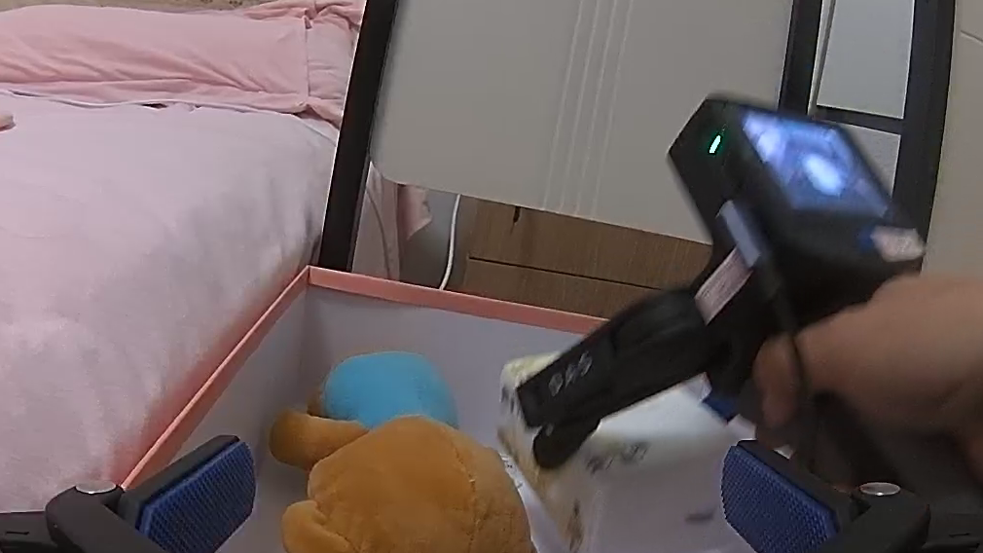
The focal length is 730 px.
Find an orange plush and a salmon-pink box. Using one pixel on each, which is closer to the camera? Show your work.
Orange plush: at (409, 501), depth ≈ 32.1 cm
Salmon-pink box: at (328, 316), depth ≈ 49.2 cm
Depths: 32.1 < 49.2
Closer to the camera: orange plush
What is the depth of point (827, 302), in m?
0.213
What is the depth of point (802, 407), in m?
0.216
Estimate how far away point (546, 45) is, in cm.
50.5
